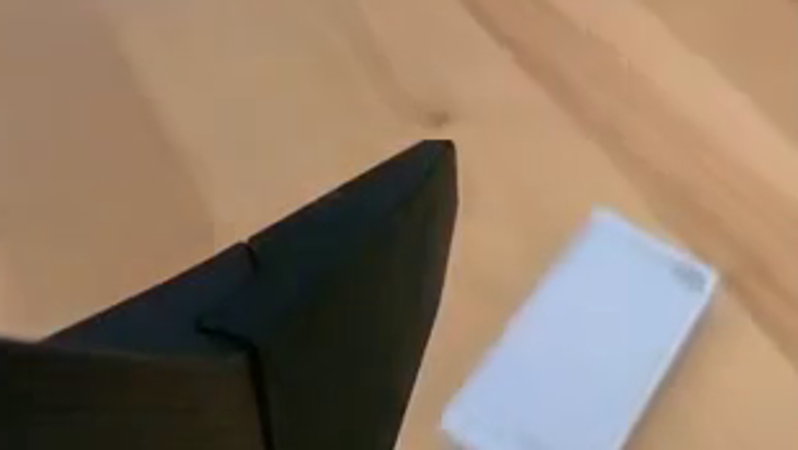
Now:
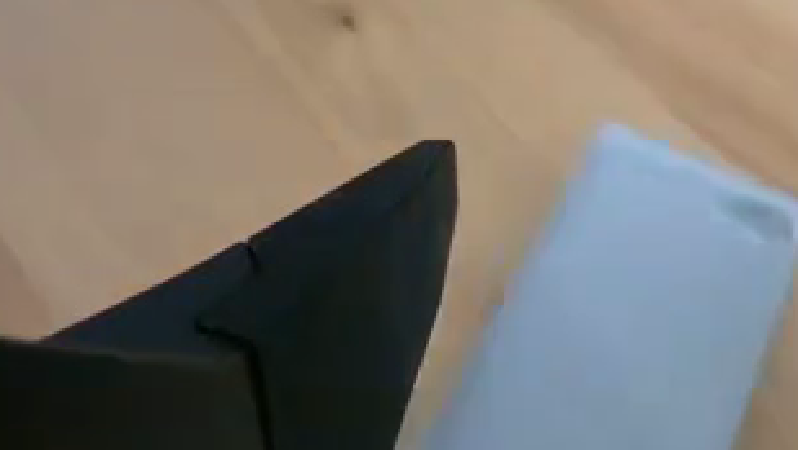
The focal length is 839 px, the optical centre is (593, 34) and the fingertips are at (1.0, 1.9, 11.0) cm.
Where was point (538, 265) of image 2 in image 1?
[534, 305]
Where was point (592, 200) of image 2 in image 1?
[580, 259]
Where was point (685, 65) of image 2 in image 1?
[660, 175]
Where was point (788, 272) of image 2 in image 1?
[697, 315]
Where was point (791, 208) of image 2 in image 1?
[708, 272]
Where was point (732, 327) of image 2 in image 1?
[654, 341]
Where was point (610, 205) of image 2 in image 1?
[592, 263]
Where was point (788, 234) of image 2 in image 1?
[702, 289]
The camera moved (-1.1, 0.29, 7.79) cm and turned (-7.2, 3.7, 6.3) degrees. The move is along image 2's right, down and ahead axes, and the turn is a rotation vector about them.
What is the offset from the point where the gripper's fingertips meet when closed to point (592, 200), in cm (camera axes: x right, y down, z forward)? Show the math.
Same point in image 1: (580, 259)
Lens distortion: small
Without the rotation = (580, 259) rotated by (7.2, -3.7, -6.3) degrees = (545, 153)
Shift in x = 545 − 592 = -47 px
Pixels from centre = 545 − 593 = -48 px
Depth = (focal length × move right − pixels from centre × move ahead) / shift = (839 × (-1.1) − (-48) × 7.79) / (-47) = (-922.9 − (-373.92)) / (-47) = -548.98 / (-47) = 11.7 cm
Right of the camera = (x − centre x) × depth / focal length = (592 − 593) × 11.7 / 839 = 0.0 cm
Down from the camera = (y − centre y) × depth / focal length = (200 − 34) × 11.7 / 839 = 2.3 cm
From the fingertips = (right, down, depth) − fingertips = (0.0, 2.3, 11.7) − (1.0, 1.9, 11.0) = (-1.0, 0.4, 0.7) cm
Is that point where the fingertips would close? maybe
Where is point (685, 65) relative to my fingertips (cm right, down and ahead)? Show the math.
Same point in image 1: (660, 175)
Lens distortion: small
Without the rotation = (660, 175) rotated by (7.2, -3.7, -6.3) degrees = (614, 63)
Shift in x = 614 − 685 = -71 px
Pixels from centre = 614 − 593 = 21 px
Depth = (focal length × move right − pixels from centre × move ahead) / shift = (839 × (-1.1) − 21 × 7.79) / (-71) = (-922.9 − 163.59) / (-71) = -1086.49 / (-71) = 15.3 cm
Right of the camera = (x − centre x) × depth / focal length = (685 − 593) × 15.3 / 839 = 1.7 cm
Down from the camera = (y − centre y) × depth / focal length = (65 − 34) × 15.3 / 839 = 0.6 cm
From the fingertips = (right, down, depth) − fingertips = (1.7, 0.6, 15.3) − (1.0, 1.9, 11.0) = (0.7, -1.3, 4.3) cm
Is that point where the fingertips would close? no
